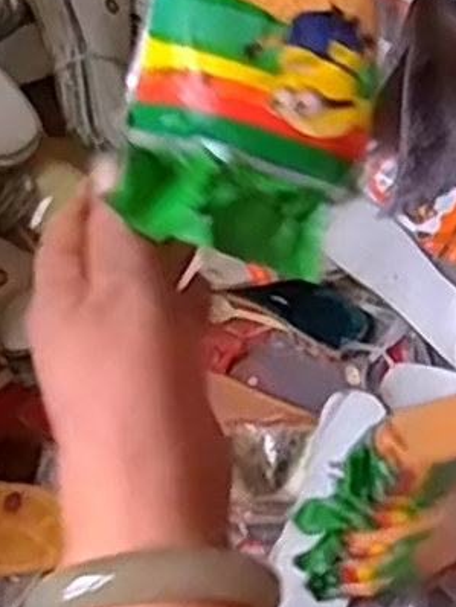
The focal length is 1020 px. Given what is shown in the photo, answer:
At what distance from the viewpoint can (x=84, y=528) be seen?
303 mm

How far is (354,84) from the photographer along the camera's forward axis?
0.31 meters

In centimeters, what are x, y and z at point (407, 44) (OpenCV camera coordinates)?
(7.1, -10.3, 39.6)

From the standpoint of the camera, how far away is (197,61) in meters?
0.30

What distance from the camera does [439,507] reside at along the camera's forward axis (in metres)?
0.71

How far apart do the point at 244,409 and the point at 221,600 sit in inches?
20.75

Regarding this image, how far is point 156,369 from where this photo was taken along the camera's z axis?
0.31 meters

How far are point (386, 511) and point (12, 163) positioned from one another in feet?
1.45

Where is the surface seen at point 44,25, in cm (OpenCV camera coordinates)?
(-16.9, -25.8, 95.3)

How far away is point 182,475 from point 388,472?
40.1cm

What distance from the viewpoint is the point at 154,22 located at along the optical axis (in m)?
0.32

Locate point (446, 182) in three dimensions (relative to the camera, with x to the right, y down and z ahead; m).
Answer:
(0.101, -0.056, 0.464)

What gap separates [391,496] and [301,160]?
435 mm

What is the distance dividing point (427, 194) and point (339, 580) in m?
0.34

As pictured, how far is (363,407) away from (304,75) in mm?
512

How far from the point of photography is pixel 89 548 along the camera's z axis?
30.0 centimetres

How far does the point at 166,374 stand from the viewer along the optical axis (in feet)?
1.01

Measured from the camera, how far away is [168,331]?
31.5 cm
